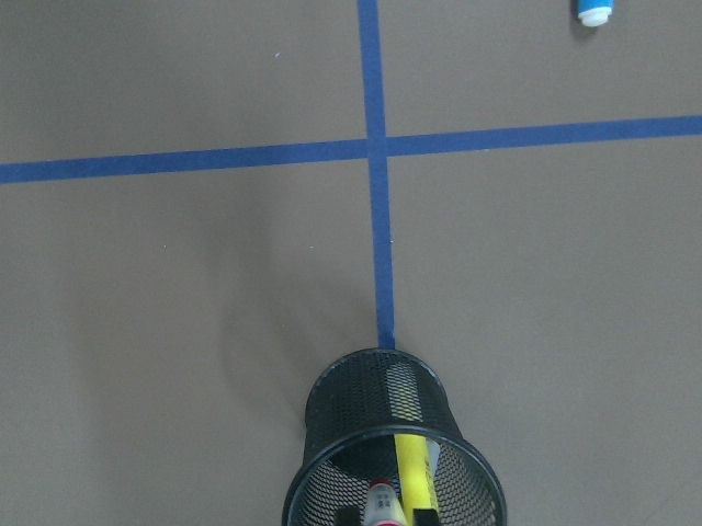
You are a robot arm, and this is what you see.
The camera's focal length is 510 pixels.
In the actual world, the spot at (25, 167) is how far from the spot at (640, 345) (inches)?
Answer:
13.9
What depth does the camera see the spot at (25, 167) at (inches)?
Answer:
10.5
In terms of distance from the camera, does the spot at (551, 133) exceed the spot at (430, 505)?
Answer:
Yes
